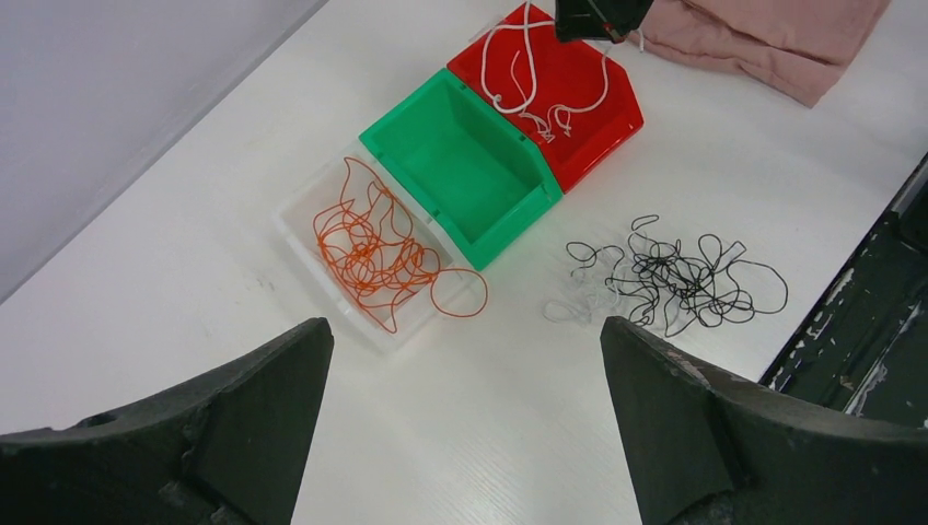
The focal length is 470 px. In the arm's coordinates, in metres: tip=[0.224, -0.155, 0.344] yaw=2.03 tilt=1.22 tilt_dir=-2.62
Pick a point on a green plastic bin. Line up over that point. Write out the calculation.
Green plastic bin: pixel (465, 163)
Where the gripper would land: (524, 393)
Gap right in the image ≈ -0.056 m
Gap up in the image ≈ 0.256 m
Image right, in the arm's axes = (cos(yaw), sin(yaw)) = (cos(2.03), sin(2.03)) = (-0.443, 0.896)
Image up, in the arm's axes = (-sin(yaw), cos(yaw)) = (-0.896, -0.443)
Move = gap right × image right + gap up × image up = -0.056 × (-0.443, 0.896) + 0.256 × (-0.896, -0.443) = (-0.205, -0.164) m
Target = tip + move = (0.224, -0.155) + (-0.205, -0.164) = (0.019, -0.319) m
Length of the move = √((-0.205)² + (-0.164)²) = 0.263 m
Lined up to begin with (within 0.02 m)? 0.263 ≥ 0.02, so no
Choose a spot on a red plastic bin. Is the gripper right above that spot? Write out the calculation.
Red plastic bin: pixel (568, 62)
Where the gripper would land: (524, 393)
Gap right in the image ≈ 0.065 m
Gap up in the image ≈ 0.343 m
Image right, in the arm's axes = (cos(yaw), sin(yaw)) = (cos(2.03), sin(2.03)) = (-0.443, 0.896)
Image up, in the arm's axes = (-sin(yaw), cos(yaw)) = (-0.896, -0.443)
Move = gap right × image right + gap up × image up = 0.065 × (-0.443, 0.896) + 0.343 × (-0.896, -0.443) = (-0.336, -0.094) m
Target = tip + move = (0.224, -0.155) + (-0.336, -0.094) = (-0.112, -0.249) m
Length of the move = √((-0.336)² + (-0.094)²) = 0.349 m
Lined up (within 0.02 m)? 0.349 ≥ 0.02, so no
